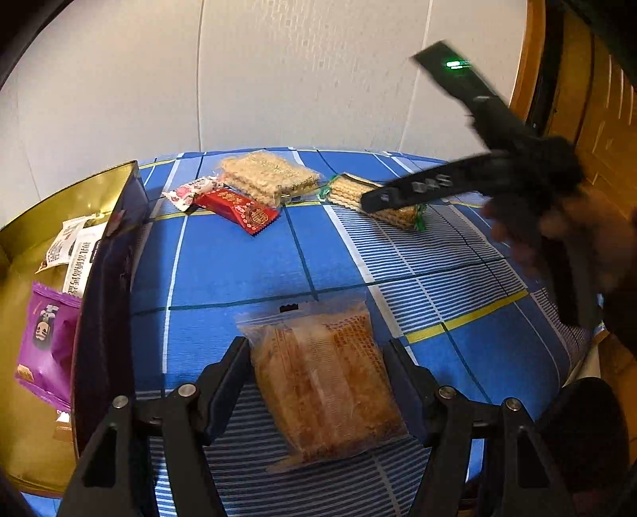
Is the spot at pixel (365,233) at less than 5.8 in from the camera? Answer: no
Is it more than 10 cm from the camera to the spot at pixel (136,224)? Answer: yes
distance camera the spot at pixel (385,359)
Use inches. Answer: 4.1 in
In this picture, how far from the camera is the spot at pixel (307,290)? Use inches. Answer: 6.1 in
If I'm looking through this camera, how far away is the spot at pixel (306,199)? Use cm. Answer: 23.5 cm
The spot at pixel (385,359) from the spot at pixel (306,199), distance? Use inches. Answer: 7.0 in
